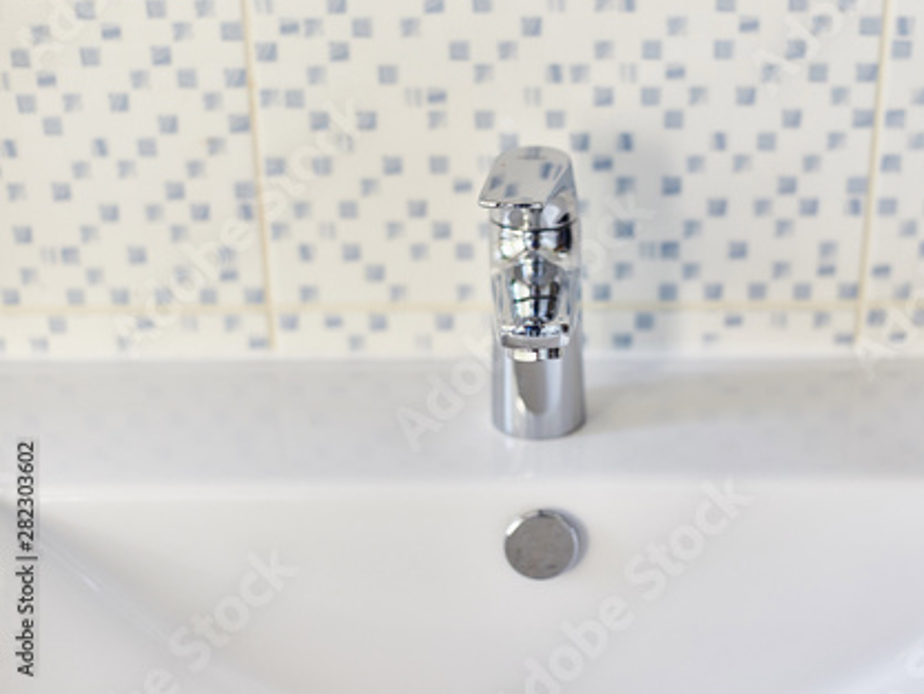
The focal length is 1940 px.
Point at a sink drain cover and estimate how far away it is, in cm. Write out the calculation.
Location: (541, 544)
Opposite edges: (504, 546), (579, 542)
Span in the image = √((579 − 504)² + (546 − 542)²) = 75 px
True span ≈ 3.4 cm
Distance = focal length × true span / span in the image = 1940 × 3.4 / 75 = 87.9 cm
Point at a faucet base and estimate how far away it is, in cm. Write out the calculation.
Location: (537, 393)
Opposite edges: (493, 393), (583, 391)
Span in the image = √((583 − 493)² + (393 − 391)²) = 90 px
True span ≈ 4.2 cm
Distance = focal length × true span / span in the image = 1940 × 4.2 / 90 = 90.5 cm
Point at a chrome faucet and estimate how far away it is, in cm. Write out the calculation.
Location: (535, 293)
Opposite edges: (530, 149), (539, 435)
Span in the image = √((539 − 530)² + (435 − 149)²) = 286 px
True span ≈ 12.7 cm
Distance = focal length × true span / span in the image = 1940 × 12.7 / 286 = 86.1 cm
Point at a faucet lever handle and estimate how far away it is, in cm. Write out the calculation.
Location: (528, 180)
Opposite edges: (481, 191), (572, 169)
Span in the image = √((572 − 481)² + (191 − 169)²) = 94 px
True span ≈ 4.1 cm
Distance = focal length × true span / span in the image = 1940 × 4.1 / 94 = 84.6 cm
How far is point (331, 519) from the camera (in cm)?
87.1
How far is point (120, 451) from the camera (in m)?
0.905
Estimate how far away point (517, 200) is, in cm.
83.6
